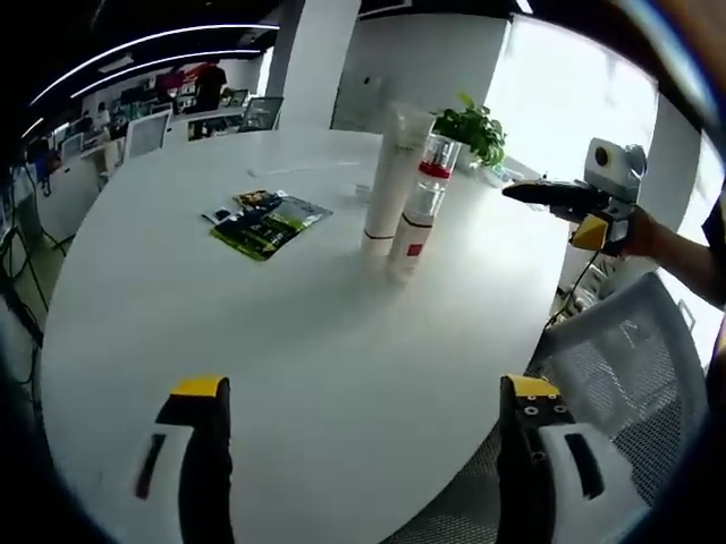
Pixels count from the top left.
Question: which is nearer, the potted plant at <471, 127> or the white round table at <227, 329>
1) the white round table
2) the potted plant
Answer: 1

Question: Please identify which of pixel <383, 291> and the products at <418, 222> is nearest the camera.
1) the products at <418, 222>
2) pixel <383, 291>
Answer: 1

Question: I want to know how far the red label at <413, 248> is from the camera.
1) 0.142 m
2) 0.246 m
Answer: 2

Question: Do you think the tall white tube at <391, 181> or pixel <520, 170> is closer to the camera?
1) the tall white tube at <391, 181>
2) pixel <520, 170>
Answer: 1

Question: What's the depth of pixel <277, 180> in this frame?
1) 0.441 m
2) 0.224 m
Answer: 1

Question: Depth reading at pixel <431, 411>?
1) 0.265 m
2) 0.170 m
3) 0.413 m
4) 0.644 m
Answer: 2

Question: Is pixel <209, 381> nearer the camera than pixel <421, 229>, or is it the reverse?
1) pixel <421, 229>
2) pixel <209, 381>
Answer: 2

